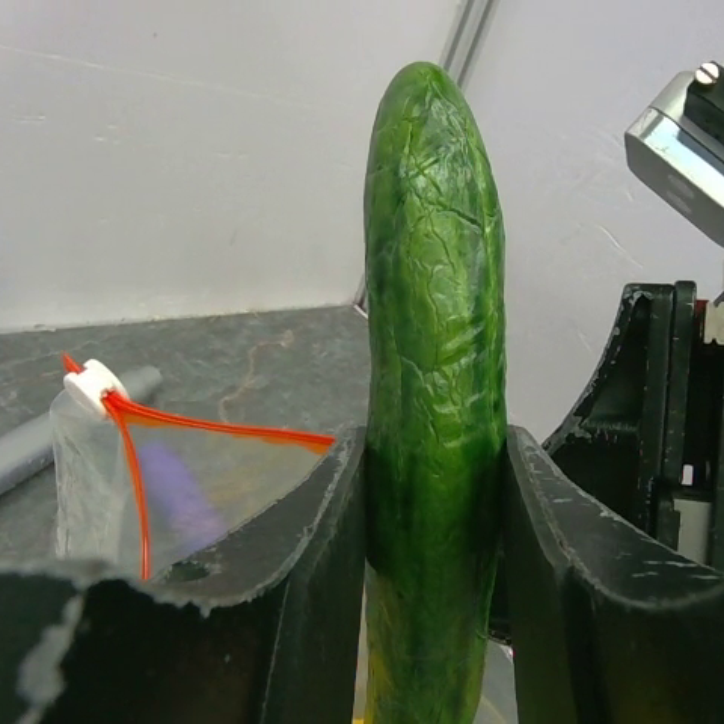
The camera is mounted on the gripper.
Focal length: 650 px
### The upright cucumber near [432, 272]: still ahead of the fingertips after they advance 2 cm in the direction they face?
No.

